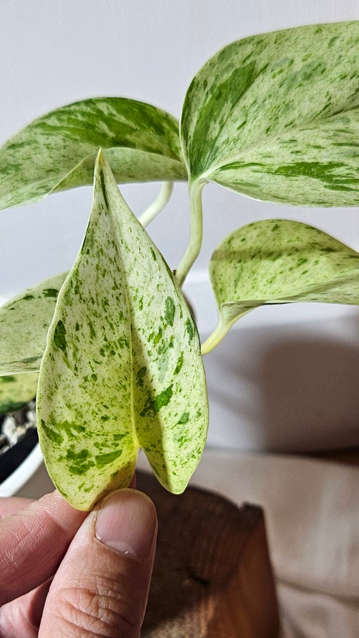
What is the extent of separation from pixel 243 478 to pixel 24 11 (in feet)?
1.42

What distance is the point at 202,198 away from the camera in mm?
682

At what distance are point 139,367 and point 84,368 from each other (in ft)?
0.07

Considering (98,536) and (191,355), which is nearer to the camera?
(191,355)

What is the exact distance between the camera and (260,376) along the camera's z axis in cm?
81

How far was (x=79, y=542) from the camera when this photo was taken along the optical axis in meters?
0.35

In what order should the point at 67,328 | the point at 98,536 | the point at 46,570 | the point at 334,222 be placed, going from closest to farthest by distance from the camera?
the point at 67,328 → the point at 98,536 → the point at 46,570 → the point at 334,222

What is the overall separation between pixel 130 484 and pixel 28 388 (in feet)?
0.66

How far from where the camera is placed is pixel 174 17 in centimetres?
63

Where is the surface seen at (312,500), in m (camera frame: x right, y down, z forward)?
(0.12, 0.16, 0.81)

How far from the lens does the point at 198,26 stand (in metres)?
0.63

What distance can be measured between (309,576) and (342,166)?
46cm

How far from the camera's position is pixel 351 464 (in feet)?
2.77

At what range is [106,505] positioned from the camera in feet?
1.14

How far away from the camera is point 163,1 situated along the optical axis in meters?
0.62

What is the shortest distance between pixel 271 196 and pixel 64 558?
167 millimetres

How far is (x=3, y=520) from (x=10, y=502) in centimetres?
7

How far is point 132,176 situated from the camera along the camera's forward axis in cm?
45

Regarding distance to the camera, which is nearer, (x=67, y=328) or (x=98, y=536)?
(x=67, y=328)

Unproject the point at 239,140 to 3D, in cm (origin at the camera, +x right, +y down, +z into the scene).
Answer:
(2, -7, 39)

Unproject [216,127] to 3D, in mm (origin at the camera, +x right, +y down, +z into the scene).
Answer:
(15, -78, 395)

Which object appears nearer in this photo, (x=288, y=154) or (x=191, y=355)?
(x=191, y=355)

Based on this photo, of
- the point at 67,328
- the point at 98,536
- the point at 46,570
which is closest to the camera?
the point at 67,328
